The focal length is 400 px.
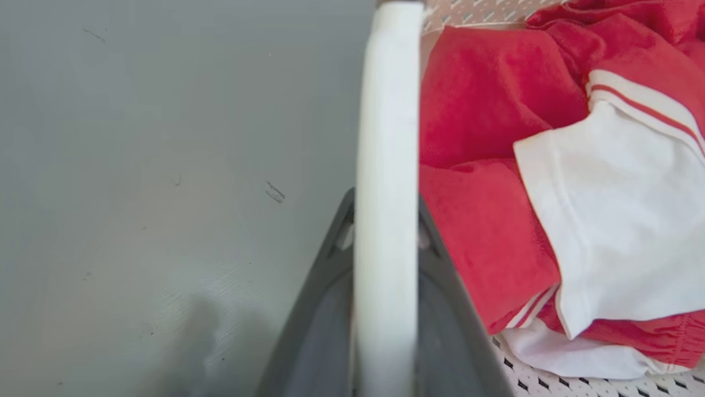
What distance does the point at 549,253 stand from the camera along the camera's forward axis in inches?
5.80

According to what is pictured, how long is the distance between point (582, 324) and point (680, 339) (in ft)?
0.18

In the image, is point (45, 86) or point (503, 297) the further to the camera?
point (45, 86)

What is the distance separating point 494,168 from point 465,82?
0.03m

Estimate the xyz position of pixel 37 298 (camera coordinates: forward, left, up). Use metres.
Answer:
(0.360, 0.281, -0.089)

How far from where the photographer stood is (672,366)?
17.5 centimetres

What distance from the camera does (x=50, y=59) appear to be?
33.7cm

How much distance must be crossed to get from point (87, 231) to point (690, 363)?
0.44 metres

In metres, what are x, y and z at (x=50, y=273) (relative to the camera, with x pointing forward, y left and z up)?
(0.361, 0.270, -0.067)

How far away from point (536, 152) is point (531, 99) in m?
0.02

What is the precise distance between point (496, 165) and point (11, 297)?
16.66 inches

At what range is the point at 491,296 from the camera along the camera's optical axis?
142mm

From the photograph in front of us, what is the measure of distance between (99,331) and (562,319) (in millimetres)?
401

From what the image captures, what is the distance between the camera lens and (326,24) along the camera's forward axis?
306 mm

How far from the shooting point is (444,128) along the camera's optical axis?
15.2cm

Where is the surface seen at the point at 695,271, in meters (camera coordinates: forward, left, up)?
(0.155, -0.140, -0.030)

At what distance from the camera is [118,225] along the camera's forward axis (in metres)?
0.38

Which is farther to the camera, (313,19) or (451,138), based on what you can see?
(313,19)

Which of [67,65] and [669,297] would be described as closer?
[669,297]

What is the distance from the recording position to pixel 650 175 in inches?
5.51

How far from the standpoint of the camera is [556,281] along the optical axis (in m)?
0.15

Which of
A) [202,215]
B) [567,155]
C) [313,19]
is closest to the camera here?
[567,155]

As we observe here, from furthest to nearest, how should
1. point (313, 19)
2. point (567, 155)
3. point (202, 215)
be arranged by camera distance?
1. point (202, 215)
2. point (313, 19)
3. point (567, 155)
